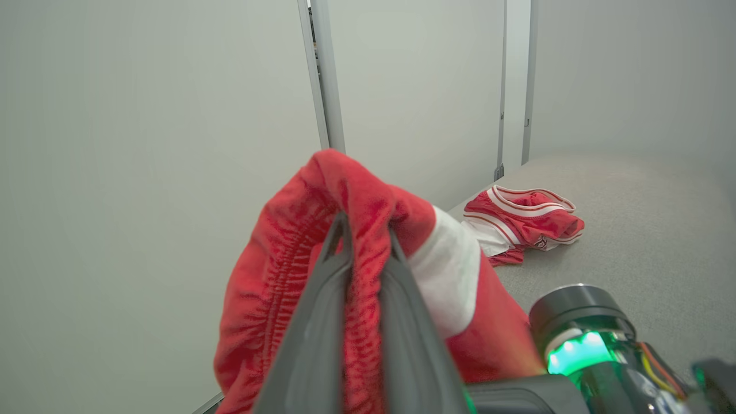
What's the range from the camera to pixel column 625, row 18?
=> About 0.889 m.
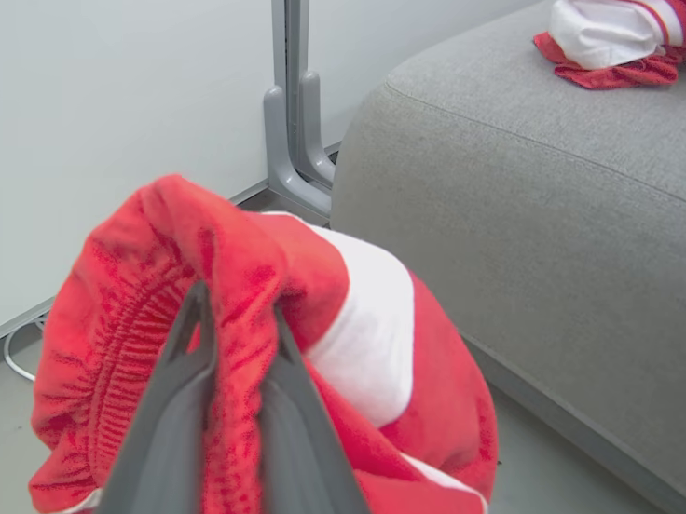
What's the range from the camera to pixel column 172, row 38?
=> About 0.550 m.
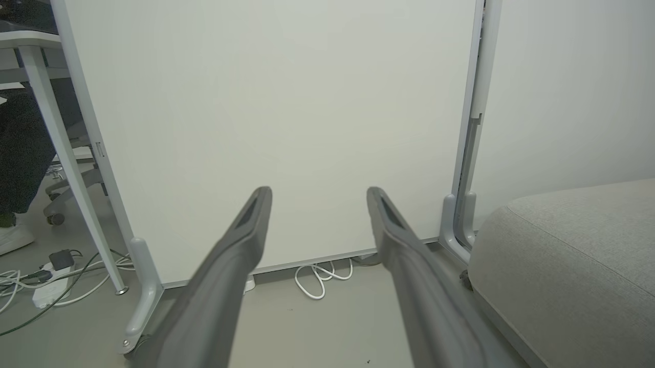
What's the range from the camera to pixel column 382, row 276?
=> About 0.828 m.
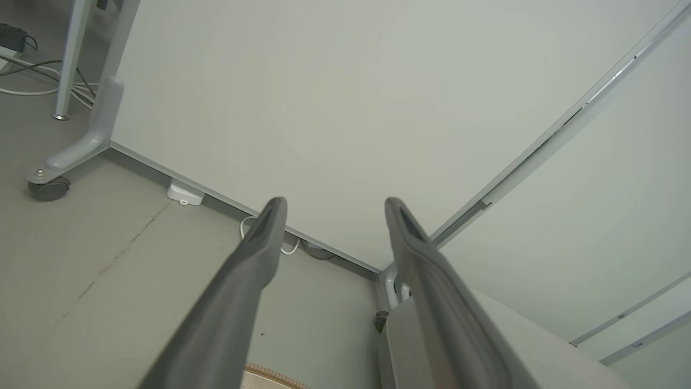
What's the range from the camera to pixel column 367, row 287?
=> About 0.972 m.
